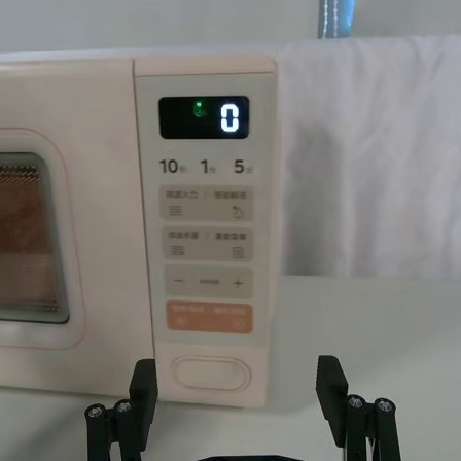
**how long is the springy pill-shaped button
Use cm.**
Around 5.7 cm

